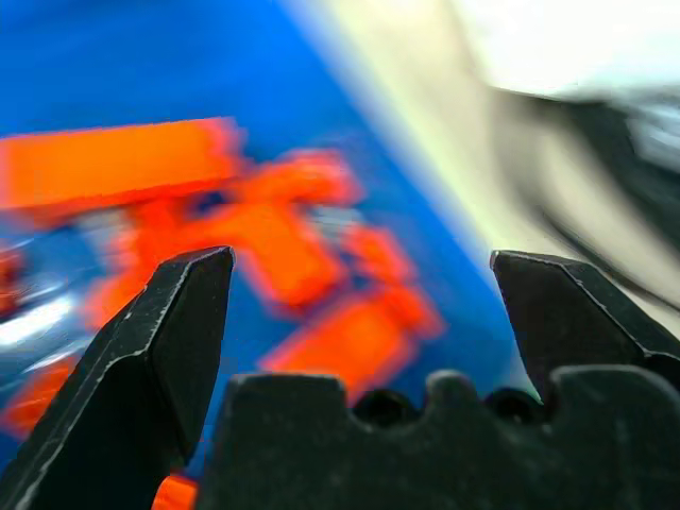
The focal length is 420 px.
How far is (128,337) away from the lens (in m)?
0.06

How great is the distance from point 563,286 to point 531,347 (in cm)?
1.8

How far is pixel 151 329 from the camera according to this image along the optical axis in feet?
0.20

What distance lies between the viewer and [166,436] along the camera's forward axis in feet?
0.21

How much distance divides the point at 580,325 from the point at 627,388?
0.02 m

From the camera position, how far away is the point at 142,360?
58 millimetres

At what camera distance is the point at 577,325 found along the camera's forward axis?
72 millimetres

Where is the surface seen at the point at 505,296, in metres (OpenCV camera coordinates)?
(0.040, 0.010, 0.098)

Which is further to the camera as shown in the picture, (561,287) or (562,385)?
(561,287)

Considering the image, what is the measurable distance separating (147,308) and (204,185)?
115mm

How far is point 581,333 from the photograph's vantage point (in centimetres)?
7.1

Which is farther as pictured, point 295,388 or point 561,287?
point 561,287

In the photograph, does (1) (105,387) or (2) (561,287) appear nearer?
(1) (105,387)

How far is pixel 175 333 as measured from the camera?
0.07 m

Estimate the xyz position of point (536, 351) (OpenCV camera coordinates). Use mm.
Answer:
(41, 20, 85)

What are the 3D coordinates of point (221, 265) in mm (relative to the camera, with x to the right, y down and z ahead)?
(-25, 2, 94)

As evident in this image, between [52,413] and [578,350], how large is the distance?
0.08m

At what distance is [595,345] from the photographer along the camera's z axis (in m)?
0.07

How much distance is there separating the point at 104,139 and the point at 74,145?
0.01 m

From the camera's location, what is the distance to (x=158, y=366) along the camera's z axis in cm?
6.0
